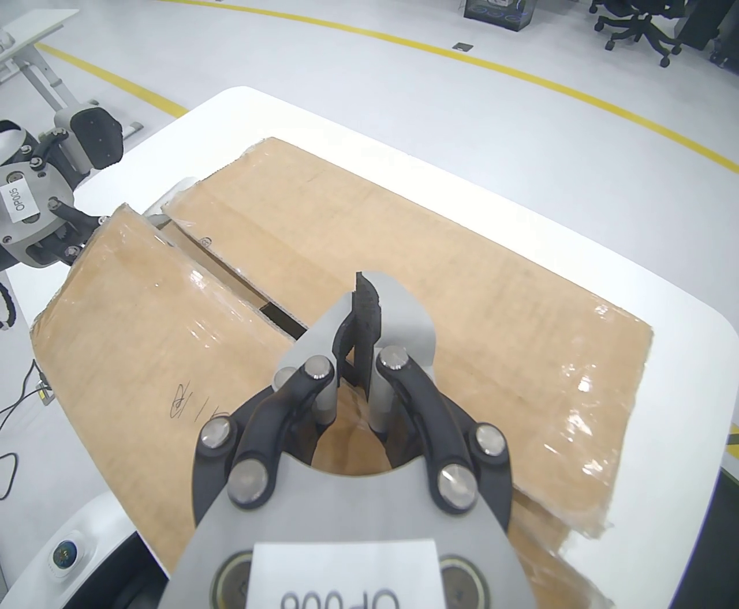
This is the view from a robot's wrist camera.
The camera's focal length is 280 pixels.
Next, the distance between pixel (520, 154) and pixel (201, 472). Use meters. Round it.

Roughly 1.63 meters

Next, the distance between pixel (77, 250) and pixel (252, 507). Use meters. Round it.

Roughly 0.23 meters

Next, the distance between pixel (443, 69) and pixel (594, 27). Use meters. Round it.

Roughly 1.49 meters

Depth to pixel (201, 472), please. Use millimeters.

Roughly 63 millimeters

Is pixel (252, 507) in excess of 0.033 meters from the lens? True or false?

True

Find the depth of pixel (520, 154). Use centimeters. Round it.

Roughly 129 centimeters

